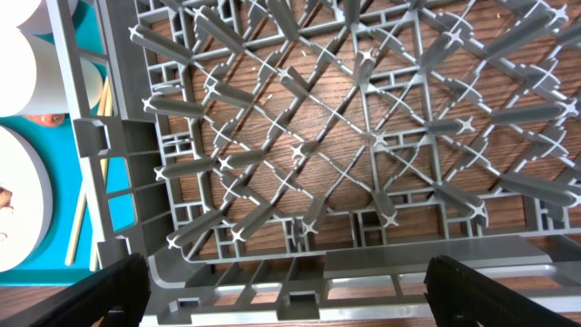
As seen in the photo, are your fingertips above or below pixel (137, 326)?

above

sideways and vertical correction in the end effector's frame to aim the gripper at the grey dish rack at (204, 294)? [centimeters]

7cm left and 13cm down

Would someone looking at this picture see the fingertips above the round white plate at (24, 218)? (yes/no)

no

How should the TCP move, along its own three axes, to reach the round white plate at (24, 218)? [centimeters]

32cm left, 14cm down and 22cm forward

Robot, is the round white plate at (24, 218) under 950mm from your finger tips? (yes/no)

yes

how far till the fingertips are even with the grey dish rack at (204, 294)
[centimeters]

10cm

